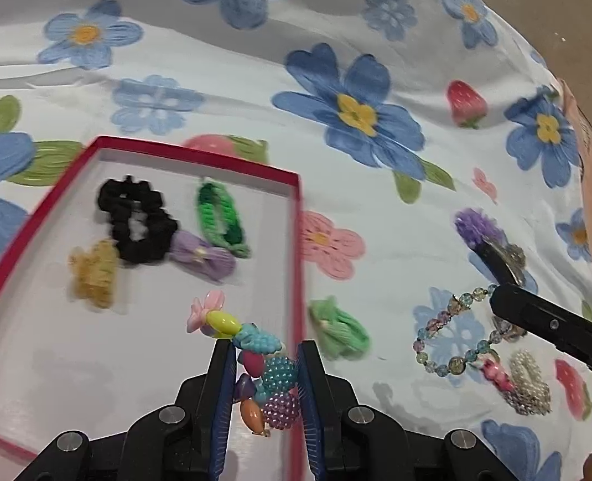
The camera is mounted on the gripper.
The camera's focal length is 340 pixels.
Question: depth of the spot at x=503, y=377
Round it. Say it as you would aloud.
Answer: Twenty-eight centimetres

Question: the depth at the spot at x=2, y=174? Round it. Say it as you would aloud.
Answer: Twenty-two centimetres

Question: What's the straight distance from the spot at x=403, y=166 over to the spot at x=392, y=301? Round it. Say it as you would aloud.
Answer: Twenty-seven centimetres

